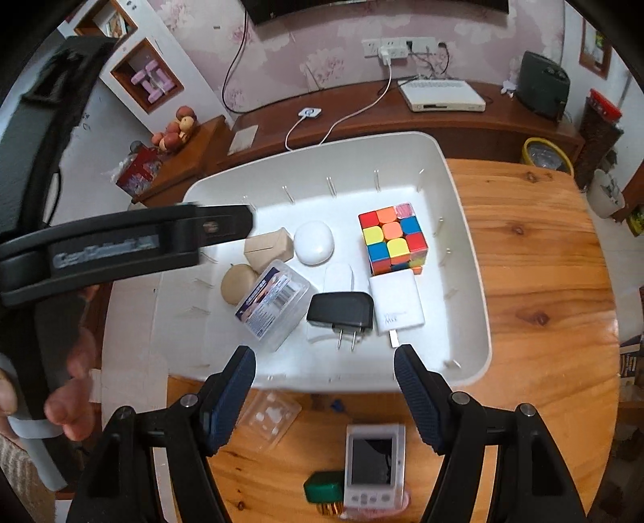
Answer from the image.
Input: Hauling the colour cube located at [393, 241] over to the gold ball, which side of the colour cube located at [393, 241] is the trailing side, left or right?
Output: right
Input: If I drag the black plug adapter straight toward the gold ball, which way does it move in the image, right or left?
Output: left
